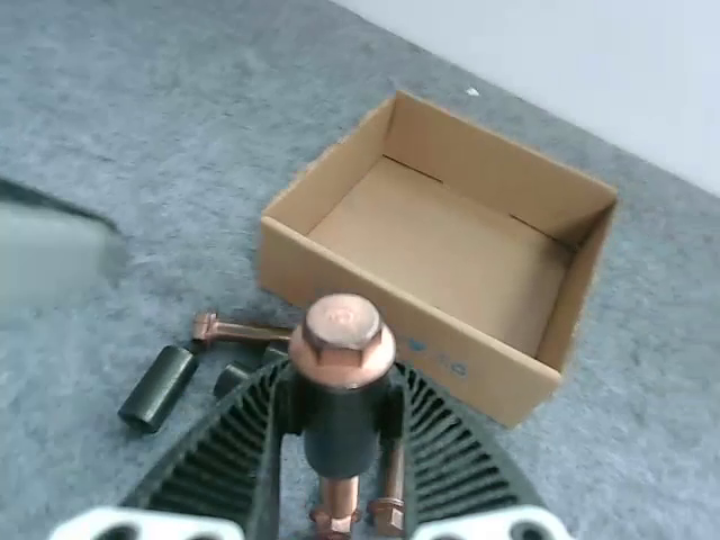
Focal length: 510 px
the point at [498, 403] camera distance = 24.0 cm
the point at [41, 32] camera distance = 38.7 cm
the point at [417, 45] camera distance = 49.2 cm
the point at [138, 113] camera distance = 34.8 cm
